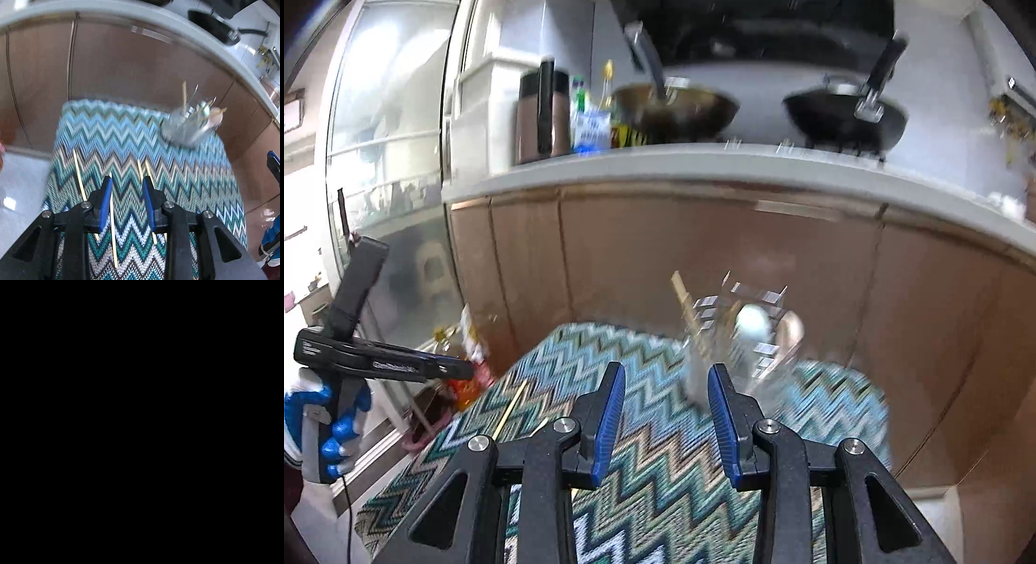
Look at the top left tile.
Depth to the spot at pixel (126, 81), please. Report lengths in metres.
0.384
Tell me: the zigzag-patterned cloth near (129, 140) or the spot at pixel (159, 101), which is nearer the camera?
zigzag-patterned cloth near (129, 140)
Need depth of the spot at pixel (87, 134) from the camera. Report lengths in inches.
12.4
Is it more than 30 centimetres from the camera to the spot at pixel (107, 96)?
Yep.
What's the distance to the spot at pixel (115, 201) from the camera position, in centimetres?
23.5
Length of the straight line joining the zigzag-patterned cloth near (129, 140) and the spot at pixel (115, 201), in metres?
0.168
